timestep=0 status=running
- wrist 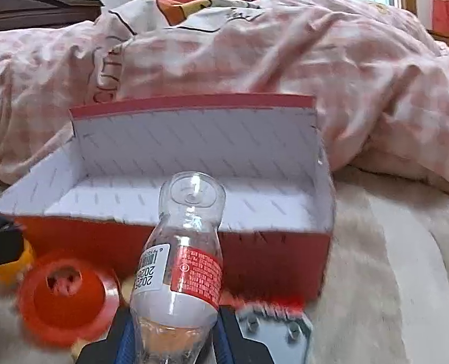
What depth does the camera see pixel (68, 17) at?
155.0 centimeters
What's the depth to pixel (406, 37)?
32.6 centimeters
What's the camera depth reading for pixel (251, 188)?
32.2 centimeters
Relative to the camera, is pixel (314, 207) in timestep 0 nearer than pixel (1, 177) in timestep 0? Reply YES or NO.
YES
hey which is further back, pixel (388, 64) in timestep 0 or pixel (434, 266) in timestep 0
Pixel (388, 64) in timestep 0
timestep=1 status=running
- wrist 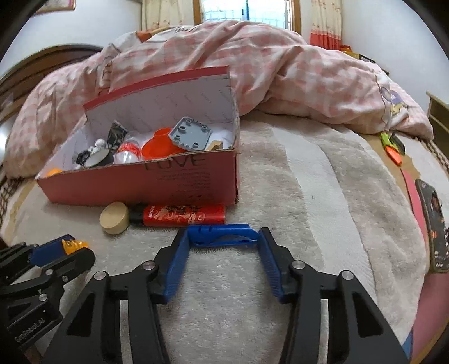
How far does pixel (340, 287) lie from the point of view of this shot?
5.6 centimeters
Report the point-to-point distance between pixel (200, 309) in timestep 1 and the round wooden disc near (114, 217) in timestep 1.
10.0 centimeters
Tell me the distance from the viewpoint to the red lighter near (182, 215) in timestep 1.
12.5 centimeters
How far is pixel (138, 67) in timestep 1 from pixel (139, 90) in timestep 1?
5.3 centimeters
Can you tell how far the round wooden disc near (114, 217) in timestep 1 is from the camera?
12.4 centimeters
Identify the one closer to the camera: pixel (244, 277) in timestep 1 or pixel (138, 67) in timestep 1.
Pixel (244, 277) in timestep 1
